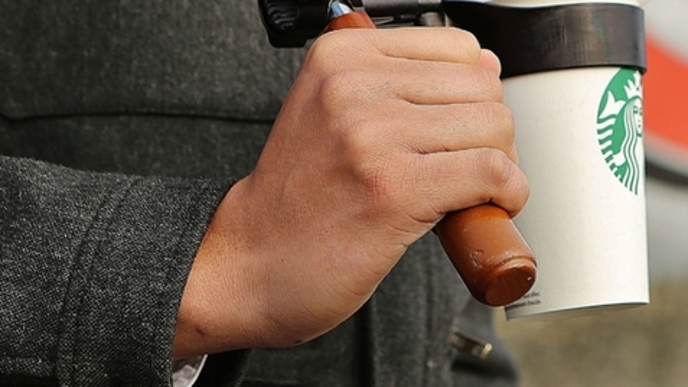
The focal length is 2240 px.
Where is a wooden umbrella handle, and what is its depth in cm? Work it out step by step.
Location: (478, 234)
Edges: (345, 15), (515, 298)
Size in pixels = √((515 − 345)² + (298 − 15)²) = 330 px
True size ≈ 12.9 cm
Depth = focal length × true size ÷ size in pixels = 2240 × 12.9 ÷ 330 = 87.6 cm
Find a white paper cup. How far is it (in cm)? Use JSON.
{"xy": [573, 132], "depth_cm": 98.5}
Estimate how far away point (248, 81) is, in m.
1.11
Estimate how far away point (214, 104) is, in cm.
109.1
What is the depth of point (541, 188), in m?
0.99
